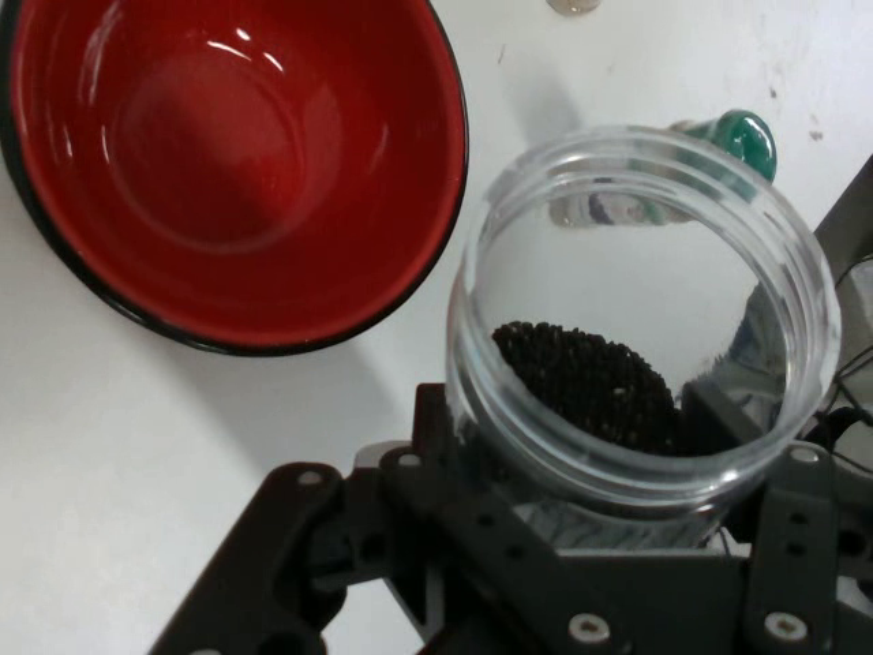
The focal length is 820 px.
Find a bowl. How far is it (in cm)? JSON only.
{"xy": [232, 152], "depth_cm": 31.7}
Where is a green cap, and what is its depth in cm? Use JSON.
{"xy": [742, 138], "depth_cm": 32.6}
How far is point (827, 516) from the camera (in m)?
0.121
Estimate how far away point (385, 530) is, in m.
0.135
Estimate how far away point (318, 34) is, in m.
0.314
